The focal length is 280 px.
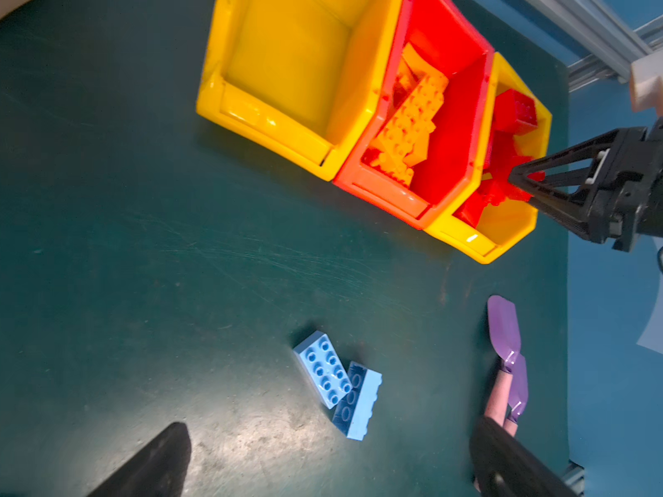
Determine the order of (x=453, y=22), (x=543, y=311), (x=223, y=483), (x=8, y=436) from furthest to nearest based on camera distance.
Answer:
(x=543, y=311) > (x=453, y=22) > (x=223, y=483) > (x=8, y=436)

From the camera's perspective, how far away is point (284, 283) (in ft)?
0.876

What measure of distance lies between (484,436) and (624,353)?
2.100 feet

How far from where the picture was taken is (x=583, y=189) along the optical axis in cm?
22.6

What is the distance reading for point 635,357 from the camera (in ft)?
1.578

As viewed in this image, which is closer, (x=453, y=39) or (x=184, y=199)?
(x=184, y=199)

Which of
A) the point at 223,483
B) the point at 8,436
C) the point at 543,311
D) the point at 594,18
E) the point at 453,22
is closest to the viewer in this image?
the point at 8,436

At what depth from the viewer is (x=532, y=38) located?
50.1cm

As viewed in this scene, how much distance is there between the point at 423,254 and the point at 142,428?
32.9 cm

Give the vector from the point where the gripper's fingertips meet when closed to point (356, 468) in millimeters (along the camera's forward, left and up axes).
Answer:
(202, -31, -170)

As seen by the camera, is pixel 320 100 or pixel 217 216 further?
pixel 320 100

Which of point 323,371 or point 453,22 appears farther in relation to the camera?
point 453,22

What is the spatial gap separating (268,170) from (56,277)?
17.6cm

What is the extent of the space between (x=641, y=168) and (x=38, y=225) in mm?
417

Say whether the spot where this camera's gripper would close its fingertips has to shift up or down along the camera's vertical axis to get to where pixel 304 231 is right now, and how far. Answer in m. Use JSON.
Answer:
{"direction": "up", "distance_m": 0.073}

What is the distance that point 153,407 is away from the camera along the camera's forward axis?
207 mm

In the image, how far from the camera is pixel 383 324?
12.61 inches

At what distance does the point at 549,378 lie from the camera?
486mm

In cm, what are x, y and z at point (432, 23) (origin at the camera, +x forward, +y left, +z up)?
(29.1, -9.7, 20.1)

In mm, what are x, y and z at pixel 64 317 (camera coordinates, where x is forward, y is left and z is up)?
(188, 188, -46)

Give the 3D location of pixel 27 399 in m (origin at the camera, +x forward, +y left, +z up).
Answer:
(0.175, 0.206, -0.095)

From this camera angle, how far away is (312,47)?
0.291 metres

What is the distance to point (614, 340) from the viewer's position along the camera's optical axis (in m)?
0.502

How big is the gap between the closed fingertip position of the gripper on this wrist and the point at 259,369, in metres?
0.179

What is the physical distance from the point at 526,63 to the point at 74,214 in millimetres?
637

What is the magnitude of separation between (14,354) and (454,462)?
474 mm

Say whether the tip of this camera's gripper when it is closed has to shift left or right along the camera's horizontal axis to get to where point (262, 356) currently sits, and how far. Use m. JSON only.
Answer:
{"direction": "left", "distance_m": 0.062}
